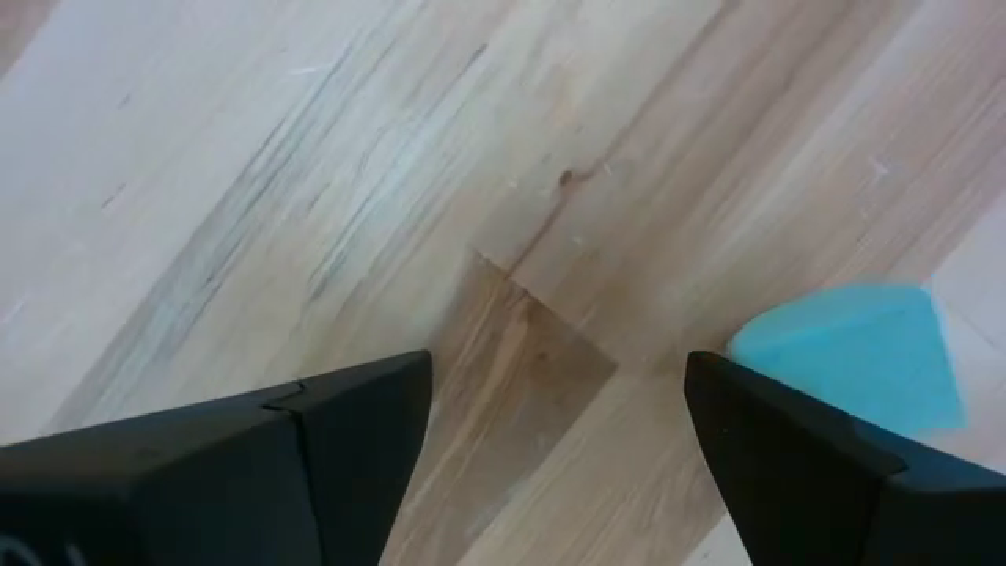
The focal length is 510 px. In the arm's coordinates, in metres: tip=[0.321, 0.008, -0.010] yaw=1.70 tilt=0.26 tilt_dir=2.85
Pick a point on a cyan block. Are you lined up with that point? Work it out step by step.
Cyan block: pixel (851, 345)
Spot straight below the gripper: (554, 374)
Error right in the image ≈ 0.057 m
Error up in the image ≈ 0.009 m
Image right, in the arm's axes = (cos(yaw), sin(yaw)) = (cos(1.70), sin(1.70)) = (-0.129, 0.992)
Image up, in the arm's axes = (-sin(yaw), cos(yaw)) = (-0.992, -0.129)
Move = error right × image right + error up × image up = 0.057 × (-0.129, 0.992) + 0.009 × (-0.992, -0.129) = (-0.016, 0.055) m
Goal = tip + move = (0.321, 0.008) + (-0.016, 0.055) = (0.305, 0.063) m
Distance to move = √((-0.016)² + 0.055²) = 0.057 m
Lined up (within 0.02 m)? 0.057 ≥ 0.02, so no
